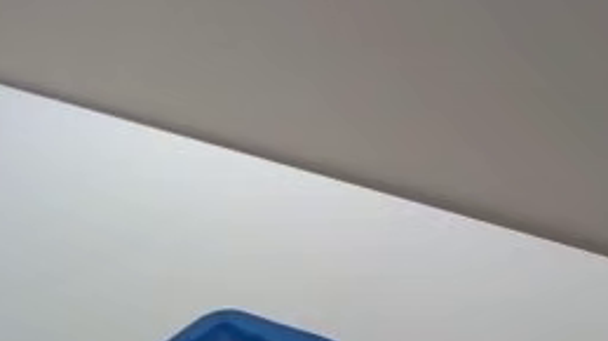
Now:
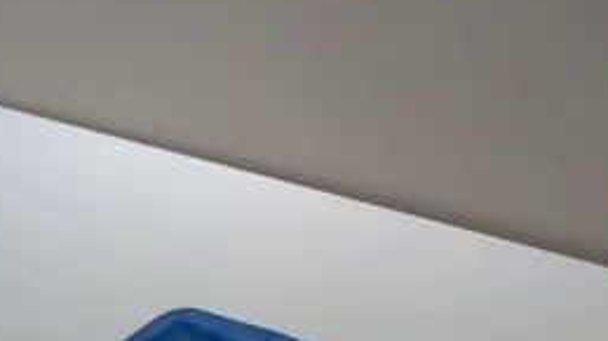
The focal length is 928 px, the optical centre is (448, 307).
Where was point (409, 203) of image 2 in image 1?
[450, 202]
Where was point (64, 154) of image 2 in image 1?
[100, 145]
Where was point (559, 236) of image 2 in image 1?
[606, 238]
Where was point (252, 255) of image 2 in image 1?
[290, 252]
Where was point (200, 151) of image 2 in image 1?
[237, 145]
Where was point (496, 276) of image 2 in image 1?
[540, 279]
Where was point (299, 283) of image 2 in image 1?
[338, 282]
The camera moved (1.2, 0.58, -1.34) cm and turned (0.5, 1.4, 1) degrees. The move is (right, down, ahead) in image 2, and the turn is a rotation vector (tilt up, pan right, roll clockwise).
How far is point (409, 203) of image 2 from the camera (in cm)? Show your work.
In image 1: (450, 202)
Lens distortion: small
Without the rotation = (450, 202) rotated by (-0.5, -1.4, -1) degrees = (426, 210)
Parallax in x = 426 - 409 = 17 px
Pixels from centre = 426 - 448 = -22 px
Depth = (focal length × move right - pixels from centre × move ahead) / parallax = (928 × 1.2 - (-22) × (-1.34)) / 17 = (1113.6 - 29.48) / 17 = 1084.12 / 17 = 63.8 cm
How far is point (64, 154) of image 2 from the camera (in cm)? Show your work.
In image 1: (100, 145)
Lens distortion: small
Without the rotation = (100, 145) rotated by (-0.5, -1.4, -1) degrees = (72, 158)
Parallax in x = 72 - 64 = 8 px, too small to triangulate
Depth by eye ≈ 72.1 cm
